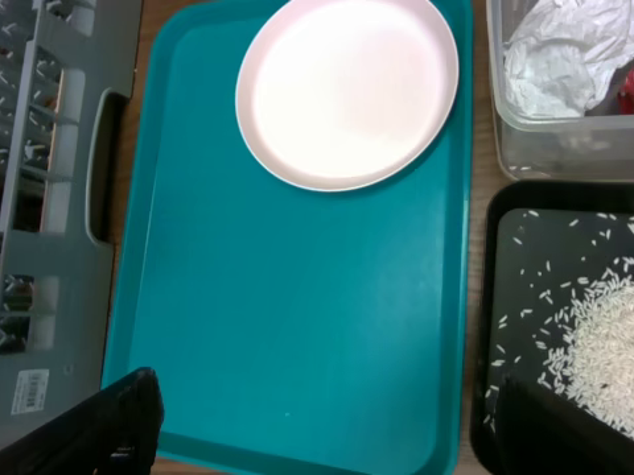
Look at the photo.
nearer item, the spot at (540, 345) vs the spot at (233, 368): the spot at (540, 345)
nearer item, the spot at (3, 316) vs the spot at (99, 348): the spot at (3, 316)
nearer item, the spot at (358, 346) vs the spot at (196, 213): the spot at (358, 346)
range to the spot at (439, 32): 33.0 cm
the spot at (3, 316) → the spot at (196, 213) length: 16.5 cm
